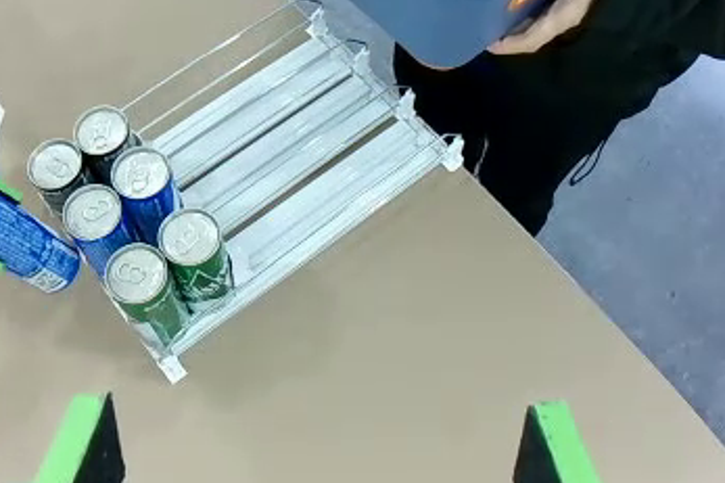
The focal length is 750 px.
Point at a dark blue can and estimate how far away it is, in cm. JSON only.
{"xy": [143, 176], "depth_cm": 63.2}
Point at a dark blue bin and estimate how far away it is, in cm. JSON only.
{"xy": [443, 9], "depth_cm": 50.7}
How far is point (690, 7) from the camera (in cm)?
54.2
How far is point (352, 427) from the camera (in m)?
0.675
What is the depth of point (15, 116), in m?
0.830
